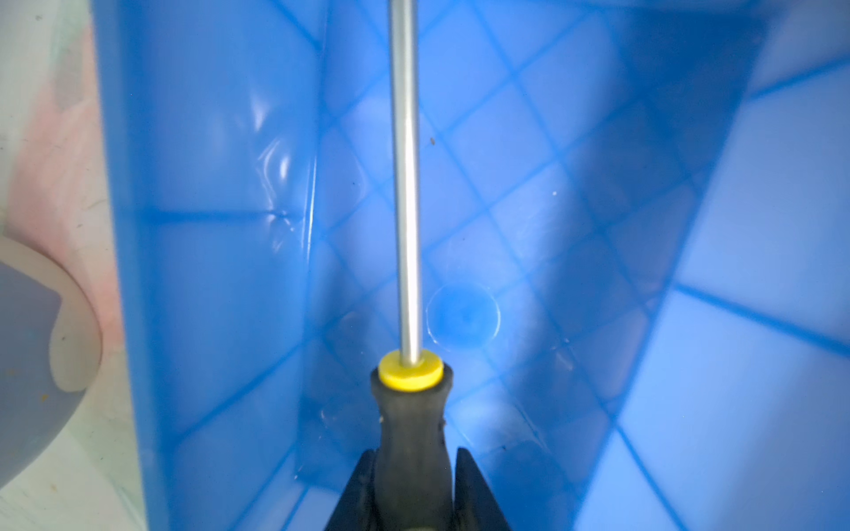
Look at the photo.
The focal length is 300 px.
- the blue bin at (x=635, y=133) horizontal side vs hand: right
- gripper line to the blue bin, vertical (wrist cam) (inches; use signs: + is down): -3.4
- the blue bin distance along gripper axis (inches): 1.3
